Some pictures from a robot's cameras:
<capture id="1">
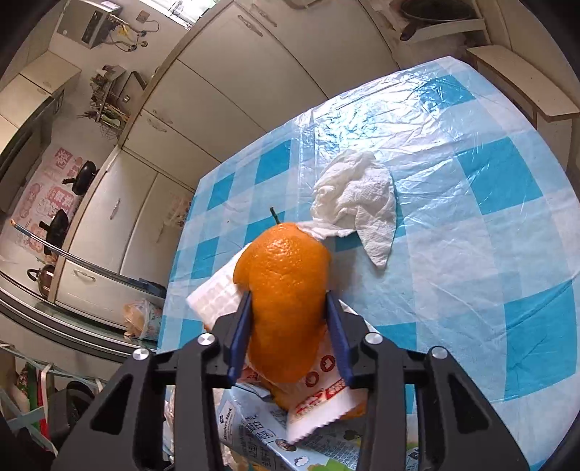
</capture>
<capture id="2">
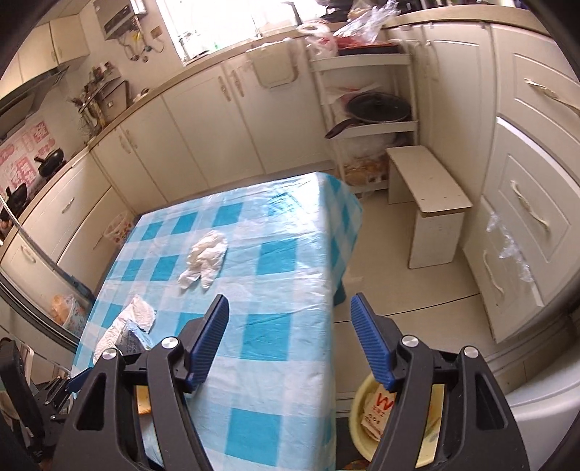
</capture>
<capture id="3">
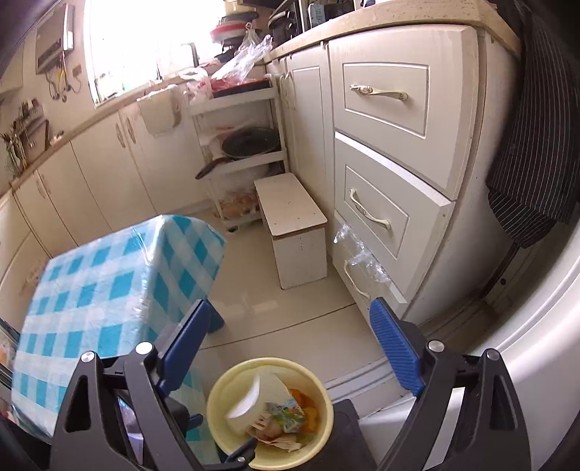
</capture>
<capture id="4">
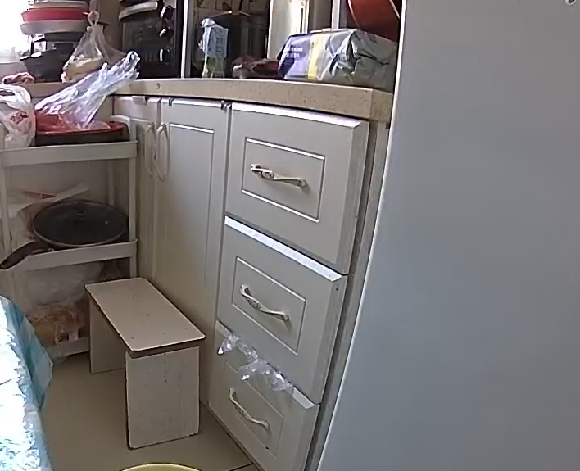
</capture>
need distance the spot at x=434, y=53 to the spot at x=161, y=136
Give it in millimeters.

869

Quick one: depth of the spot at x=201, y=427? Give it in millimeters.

1116

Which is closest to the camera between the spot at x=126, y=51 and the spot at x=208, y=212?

spot at x=208, y=212

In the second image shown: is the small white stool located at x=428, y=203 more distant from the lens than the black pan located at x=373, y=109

no

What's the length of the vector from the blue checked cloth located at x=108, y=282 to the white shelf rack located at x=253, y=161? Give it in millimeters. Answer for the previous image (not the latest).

722

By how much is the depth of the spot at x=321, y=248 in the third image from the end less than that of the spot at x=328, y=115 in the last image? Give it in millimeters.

437

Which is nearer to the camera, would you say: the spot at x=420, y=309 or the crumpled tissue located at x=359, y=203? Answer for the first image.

spot at x=420, y=309

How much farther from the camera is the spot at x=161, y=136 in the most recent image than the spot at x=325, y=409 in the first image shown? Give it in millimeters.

1085

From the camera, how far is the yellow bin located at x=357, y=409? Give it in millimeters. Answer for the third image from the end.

263

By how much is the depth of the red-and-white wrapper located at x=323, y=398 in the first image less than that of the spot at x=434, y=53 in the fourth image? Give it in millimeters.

323

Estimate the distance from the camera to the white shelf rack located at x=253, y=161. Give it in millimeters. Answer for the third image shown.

872

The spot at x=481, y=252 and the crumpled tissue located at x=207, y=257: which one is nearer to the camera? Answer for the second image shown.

crumpled tissue located at x=207, y=257

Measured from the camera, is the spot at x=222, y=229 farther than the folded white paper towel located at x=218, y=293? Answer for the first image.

yes

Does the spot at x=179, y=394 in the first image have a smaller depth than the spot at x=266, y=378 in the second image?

yes

